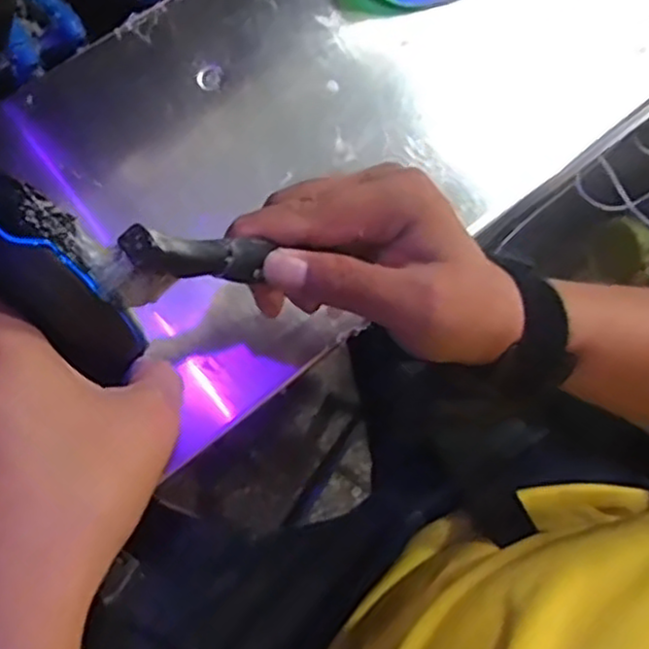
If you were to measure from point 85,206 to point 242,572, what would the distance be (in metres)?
0.280

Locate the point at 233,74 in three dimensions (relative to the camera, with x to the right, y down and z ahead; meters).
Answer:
(-0.058, -0.158, 0.438)

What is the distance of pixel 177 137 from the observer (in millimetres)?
428

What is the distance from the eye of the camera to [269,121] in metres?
0.441

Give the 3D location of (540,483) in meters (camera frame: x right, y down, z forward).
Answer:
(0.135, 0.099, 0.507)

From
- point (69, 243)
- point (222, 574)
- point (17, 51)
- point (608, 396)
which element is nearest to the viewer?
point (69, 243)

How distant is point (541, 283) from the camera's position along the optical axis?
1.152ft

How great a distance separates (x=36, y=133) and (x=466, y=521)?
1.166 ft

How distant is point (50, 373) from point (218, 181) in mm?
230

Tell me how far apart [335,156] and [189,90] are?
0.329ft

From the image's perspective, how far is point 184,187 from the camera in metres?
0.424

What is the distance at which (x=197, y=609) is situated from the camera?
49.0 centimetres

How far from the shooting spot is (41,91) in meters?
0.413

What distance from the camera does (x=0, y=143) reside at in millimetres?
399

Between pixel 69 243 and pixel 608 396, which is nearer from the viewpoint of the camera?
pixel 69 243

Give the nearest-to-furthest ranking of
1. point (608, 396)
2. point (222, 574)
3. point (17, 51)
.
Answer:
point (608, 396), point (17, 51), point (222, 574)

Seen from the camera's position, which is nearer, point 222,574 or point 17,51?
point 17,51

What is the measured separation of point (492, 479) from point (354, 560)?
0.341ft

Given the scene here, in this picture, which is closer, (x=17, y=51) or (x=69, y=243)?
(x=69, y=243)

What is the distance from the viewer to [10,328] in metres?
0.224

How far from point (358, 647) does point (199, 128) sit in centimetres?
32.0

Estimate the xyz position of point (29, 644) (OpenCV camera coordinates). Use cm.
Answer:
(-8.2, 8.8, 20.0)

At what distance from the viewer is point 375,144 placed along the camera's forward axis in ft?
1.469
